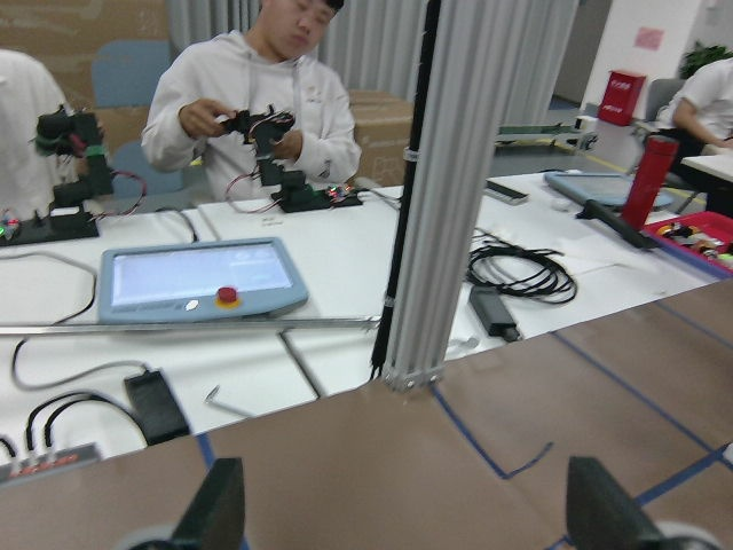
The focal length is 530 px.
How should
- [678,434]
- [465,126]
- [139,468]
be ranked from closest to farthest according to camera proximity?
[139,468], [465,126], [678,434]

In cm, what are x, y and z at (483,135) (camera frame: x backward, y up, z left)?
(-44.8, 11.7, -9.5)

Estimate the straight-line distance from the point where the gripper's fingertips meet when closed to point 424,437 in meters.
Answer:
0.29

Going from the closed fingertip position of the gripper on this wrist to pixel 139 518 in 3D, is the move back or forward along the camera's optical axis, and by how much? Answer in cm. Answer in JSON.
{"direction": "forward", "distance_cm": 21.0}

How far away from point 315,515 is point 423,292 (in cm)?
20.2

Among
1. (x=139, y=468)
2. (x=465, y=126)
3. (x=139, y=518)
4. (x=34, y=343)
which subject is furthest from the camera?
(x=34, y=343)

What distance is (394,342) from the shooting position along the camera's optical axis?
495 millimetres

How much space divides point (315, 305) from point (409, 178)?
0.33 metres

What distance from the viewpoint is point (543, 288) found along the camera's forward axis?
83.9 centimetres

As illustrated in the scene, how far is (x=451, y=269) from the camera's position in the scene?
48.0 centimetres

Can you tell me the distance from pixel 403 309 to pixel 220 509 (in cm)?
36.9

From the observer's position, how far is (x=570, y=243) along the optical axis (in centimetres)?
95.4

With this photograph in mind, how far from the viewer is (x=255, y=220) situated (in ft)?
2.98

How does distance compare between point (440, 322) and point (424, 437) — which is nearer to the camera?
point (424, 437)

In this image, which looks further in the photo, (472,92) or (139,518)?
(472,92)

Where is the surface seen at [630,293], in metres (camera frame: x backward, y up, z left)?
(-0.878, -0.032, -0.430)

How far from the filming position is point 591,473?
0.435 feet

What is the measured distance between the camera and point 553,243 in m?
0.95

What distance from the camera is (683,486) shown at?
0.43 metres

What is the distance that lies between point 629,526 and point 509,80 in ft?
1.29

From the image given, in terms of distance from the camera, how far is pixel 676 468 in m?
0.45

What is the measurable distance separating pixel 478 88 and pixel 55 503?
443 mm

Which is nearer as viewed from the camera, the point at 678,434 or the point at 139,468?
the point at 139,468

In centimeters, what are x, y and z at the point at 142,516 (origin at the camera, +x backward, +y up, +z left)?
(-37.1, -17.0, 16.1)

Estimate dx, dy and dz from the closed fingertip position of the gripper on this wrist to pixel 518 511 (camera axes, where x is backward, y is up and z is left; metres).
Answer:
(-0.244, -0.123, -0.101)

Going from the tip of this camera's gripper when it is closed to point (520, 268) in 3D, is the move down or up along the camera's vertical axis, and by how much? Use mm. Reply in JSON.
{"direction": "up", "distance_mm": 68}

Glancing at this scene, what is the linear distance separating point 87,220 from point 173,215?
0.14 m
